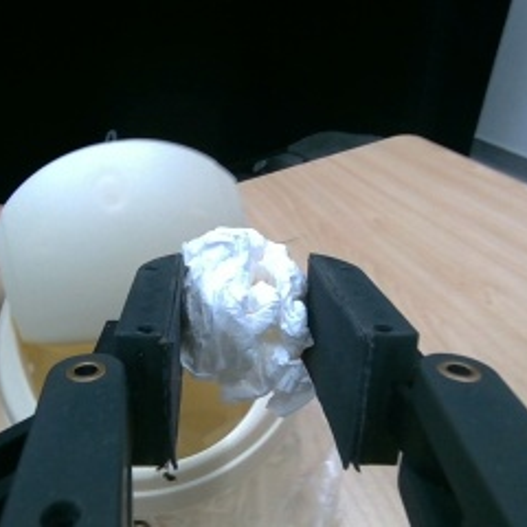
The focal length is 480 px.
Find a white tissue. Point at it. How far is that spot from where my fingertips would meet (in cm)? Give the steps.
Where the fingertips would meet: pixel (243, 291), depth ≈ 11.2 cm
White tissue: pixel (247, 334), depth ≈ 9.3 cm
Ahead = object depth - fingertip depth = 9.3 - 11.2 = -1.9 cm
Right of the fingertips ≈ -0.1 cm
Down from the fingertips ≈ 0.7 cm
Total distance = √(ahead² + right² + down²) = √((-1.9)² + (-0.1)² + 0.7²) = 2.0 cm
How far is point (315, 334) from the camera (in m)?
0.095
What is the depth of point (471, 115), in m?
1.490
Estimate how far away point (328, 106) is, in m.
1.530
